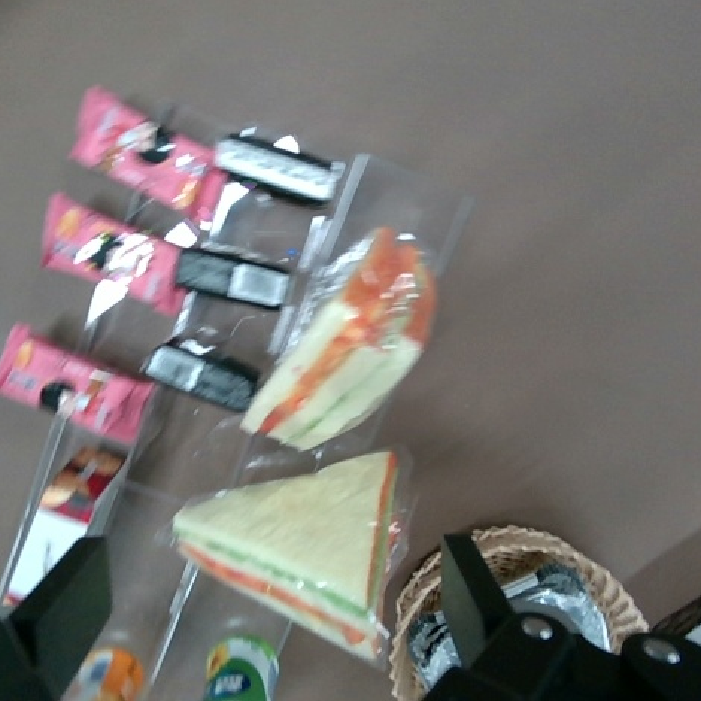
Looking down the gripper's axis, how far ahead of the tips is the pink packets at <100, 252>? approximately 296mm
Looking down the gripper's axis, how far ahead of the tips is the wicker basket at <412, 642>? approximately 315mm
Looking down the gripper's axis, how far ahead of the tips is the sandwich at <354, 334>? approximately 118mm
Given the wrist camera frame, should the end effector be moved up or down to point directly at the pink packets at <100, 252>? up
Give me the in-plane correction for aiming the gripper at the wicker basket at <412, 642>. 92mm right / 250mm down
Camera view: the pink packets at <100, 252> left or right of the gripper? left
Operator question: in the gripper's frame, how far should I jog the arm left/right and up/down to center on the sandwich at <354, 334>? 26mm right / 43mm up
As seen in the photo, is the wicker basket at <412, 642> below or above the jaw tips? below
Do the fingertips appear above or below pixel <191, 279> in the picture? below
